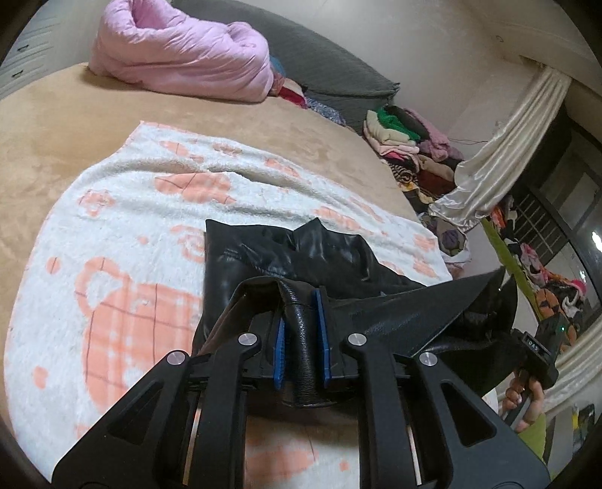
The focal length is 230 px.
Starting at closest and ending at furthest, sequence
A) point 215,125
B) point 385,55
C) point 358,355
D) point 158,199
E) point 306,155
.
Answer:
point 358,355, point 158,199, point 215,125, point 306,155, point 385,55

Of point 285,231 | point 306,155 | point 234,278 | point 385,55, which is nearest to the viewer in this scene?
point 234,278

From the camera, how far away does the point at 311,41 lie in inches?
53.36

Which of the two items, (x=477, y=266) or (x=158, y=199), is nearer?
(x=158, y=199)

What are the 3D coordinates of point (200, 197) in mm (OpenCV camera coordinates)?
(-165, -72, 354)

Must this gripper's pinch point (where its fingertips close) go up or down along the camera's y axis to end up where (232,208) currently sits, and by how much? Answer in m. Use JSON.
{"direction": "up", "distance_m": 0.089}

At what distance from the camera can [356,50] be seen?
150.7cm

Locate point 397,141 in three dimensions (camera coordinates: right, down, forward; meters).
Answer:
(0.722, -0.742, 1.517)

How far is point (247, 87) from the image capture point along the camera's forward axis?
794 millimetres

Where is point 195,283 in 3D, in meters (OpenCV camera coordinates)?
(-0.127, 0.052, 0.257)

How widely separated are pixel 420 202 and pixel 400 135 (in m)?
0.567

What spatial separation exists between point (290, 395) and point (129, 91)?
90.8cm

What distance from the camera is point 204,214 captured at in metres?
0.341

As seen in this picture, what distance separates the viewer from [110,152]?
305 millimetres

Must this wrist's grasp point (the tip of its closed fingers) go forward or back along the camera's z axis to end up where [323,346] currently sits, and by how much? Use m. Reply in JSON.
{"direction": "back", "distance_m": 0.058}

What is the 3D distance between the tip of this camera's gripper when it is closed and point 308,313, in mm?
39

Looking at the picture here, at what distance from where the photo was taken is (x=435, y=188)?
1714mm

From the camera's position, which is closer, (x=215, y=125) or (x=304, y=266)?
(x=304, y=266)

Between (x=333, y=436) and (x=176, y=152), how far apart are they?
0.532m

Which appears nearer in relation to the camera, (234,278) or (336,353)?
(336,353)

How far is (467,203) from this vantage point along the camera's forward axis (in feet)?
5.165

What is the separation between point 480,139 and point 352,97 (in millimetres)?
1399

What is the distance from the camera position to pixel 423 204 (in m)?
1.714

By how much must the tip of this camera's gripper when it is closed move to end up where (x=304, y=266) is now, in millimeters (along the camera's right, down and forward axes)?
(5, 1, 191)

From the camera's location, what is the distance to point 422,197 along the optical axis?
1698mm

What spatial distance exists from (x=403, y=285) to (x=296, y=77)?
5.805ft

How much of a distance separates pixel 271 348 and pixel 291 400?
0.077 feet
